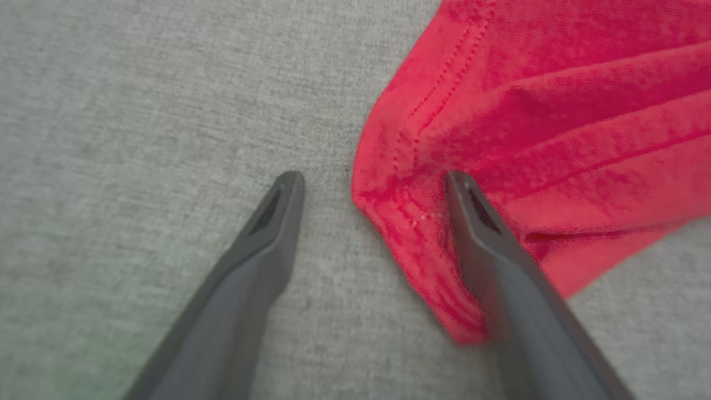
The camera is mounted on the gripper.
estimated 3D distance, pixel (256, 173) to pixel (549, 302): 2.8 inches
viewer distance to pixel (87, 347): 3.2 inches
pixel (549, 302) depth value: 2.6 inches
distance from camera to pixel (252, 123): 4.1 inches
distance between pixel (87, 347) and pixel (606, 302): 4.6 inches
